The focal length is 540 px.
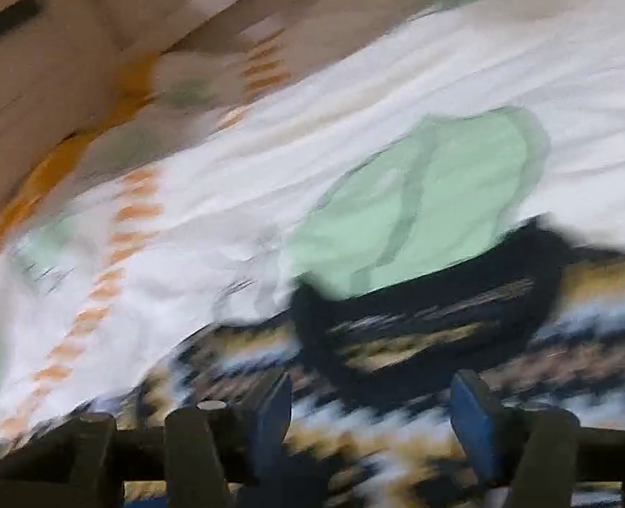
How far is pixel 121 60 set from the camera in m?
1.350

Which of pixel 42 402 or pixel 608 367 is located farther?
pixel 42 402

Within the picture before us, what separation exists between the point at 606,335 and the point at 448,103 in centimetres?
34.5

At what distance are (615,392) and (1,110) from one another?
1.322m

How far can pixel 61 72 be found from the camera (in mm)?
1230

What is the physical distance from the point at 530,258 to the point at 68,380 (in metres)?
0.480

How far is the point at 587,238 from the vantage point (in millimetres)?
253

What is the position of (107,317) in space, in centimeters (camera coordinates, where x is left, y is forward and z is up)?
(24.2, 59.9, -7.3)

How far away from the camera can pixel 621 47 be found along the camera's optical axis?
37.8 centimetres

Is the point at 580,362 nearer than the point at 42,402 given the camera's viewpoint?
Yes

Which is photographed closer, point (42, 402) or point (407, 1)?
point (42, 402)

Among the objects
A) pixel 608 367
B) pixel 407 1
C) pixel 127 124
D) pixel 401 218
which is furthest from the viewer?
pixel 127 124

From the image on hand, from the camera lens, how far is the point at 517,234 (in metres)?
0.257

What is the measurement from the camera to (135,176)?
73.2 centimetres

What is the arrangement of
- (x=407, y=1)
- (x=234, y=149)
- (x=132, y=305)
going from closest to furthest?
(x=132, y=305) → (x=234, y=149) → (x=407, y=1)

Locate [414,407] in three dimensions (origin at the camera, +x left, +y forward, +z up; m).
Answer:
(-0.046, 0.242, -0.072)

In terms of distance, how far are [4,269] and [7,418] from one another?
33.3cm

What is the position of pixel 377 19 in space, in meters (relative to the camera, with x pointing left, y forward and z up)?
(-0.102, 0.848, 0.395)

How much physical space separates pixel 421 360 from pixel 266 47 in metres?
0.849

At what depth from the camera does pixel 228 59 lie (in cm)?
108.9

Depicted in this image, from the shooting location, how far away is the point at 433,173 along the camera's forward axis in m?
0.403

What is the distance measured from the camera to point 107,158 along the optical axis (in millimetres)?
936

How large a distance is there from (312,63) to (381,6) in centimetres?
15.7
